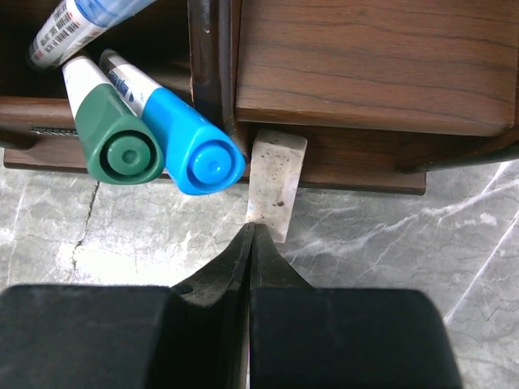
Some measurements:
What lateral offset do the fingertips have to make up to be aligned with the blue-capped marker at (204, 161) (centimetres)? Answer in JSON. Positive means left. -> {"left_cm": 0.4}
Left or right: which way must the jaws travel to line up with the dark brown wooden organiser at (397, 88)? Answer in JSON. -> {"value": "right"}
